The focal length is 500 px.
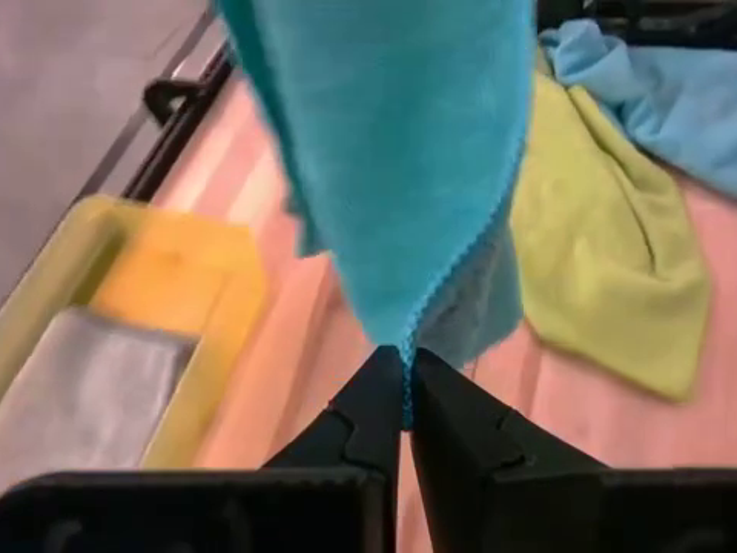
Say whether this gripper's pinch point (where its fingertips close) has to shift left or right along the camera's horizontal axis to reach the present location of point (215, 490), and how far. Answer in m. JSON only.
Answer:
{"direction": "left", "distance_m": 0.018}

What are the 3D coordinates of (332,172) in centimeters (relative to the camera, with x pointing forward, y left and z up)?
(13.4, 1.0, 2.8)

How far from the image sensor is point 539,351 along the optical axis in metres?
0.370

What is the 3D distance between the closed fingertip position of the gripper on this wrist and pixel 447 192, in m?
0.048

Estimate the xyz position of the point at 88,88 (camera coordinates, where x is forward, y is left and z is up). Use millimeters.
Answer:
(2103, 1208, 810)

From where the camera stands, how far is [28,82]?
2.195 metres

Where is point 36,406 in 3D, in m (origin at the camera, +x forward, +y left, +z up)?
(0.388, 0.266, -0.104)

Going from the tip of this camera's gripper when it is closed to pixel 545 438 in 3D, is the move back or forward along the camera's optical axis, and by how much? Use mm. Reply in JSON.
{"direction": "back", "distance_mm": 44}

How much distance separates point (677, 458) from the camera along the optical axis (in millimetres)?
320

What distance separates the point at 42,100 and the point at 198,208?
84.95 inches

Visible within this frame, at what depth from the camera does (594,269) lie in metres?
0.383

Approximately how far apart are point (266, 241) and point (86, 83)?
7.080 feet

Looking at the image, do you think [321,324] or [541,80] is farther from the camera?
[541,80]

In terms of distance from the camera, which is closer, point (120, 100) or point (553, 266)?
point (553, 266)

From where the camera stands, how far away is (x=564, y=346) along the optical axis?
0.363 m

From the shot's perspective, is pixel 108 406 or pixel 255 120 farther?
pixel 255 120

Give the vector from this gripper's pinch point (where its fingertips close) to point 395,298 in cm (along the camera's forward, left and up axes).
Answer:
(3.1, 0.0, 1.4)

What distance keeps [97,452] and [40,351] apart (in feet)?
0.353

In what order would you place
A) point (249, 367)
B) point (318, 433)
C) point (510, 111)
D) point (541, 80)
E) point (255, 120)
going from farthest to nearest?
point (255, 120) → point (541, 80) → point (249, 367) → point (510, 111) → point (318, 433)

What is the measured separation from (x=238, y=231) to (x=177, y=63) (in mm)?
2009

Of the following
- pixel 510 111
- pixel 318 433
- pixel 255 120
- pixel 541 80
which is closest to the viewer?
pixel 318 433

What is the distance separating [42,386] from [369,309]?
37.4cm

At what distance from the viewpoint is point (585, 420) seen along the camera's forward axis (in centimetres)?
34.1

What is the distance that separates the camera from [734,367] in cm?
34.1

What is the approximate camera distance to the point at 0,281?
164.0 cm

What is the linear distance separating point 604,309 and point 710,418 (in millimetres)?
95

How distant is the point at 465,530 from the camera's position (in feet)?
0.212
